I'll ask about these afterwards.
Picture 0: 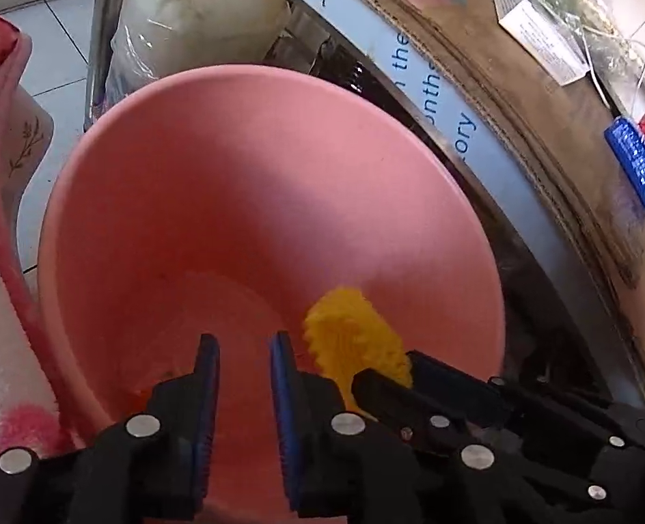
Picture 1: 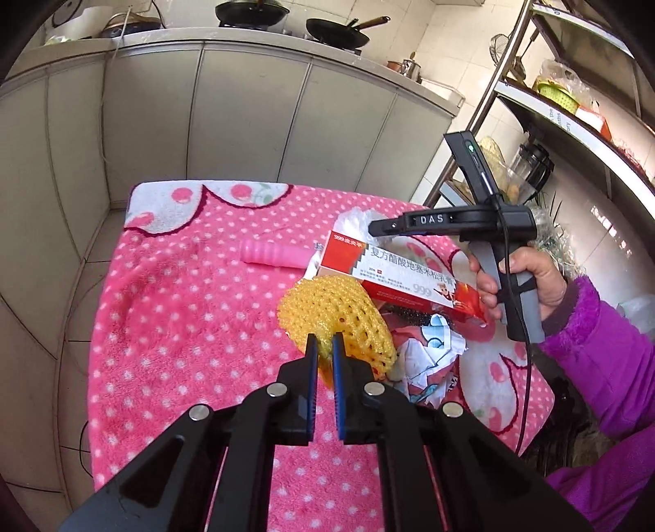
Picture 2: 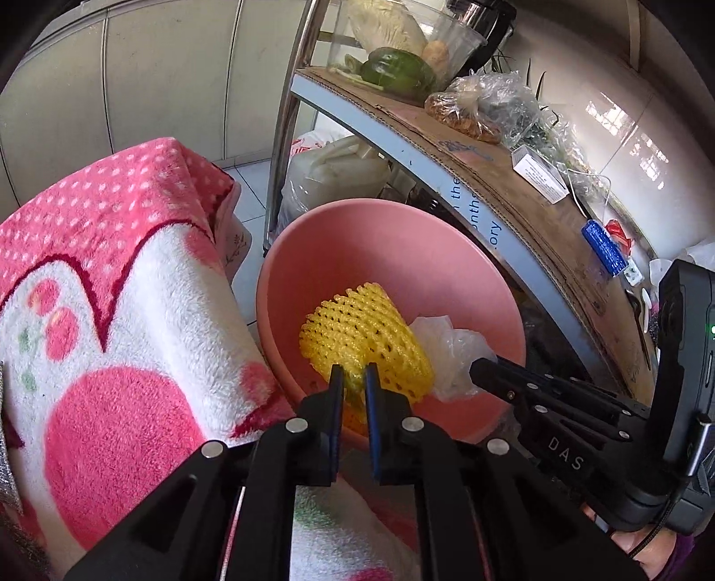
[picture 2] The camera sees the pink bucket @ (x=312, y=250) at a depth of 238 mm.
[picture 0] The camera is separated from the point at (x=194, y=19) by 356 mm.
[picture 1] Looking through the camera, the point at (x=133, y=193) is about 247 mm away.
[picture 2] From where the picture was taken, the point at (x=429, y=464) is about 61 mm away.
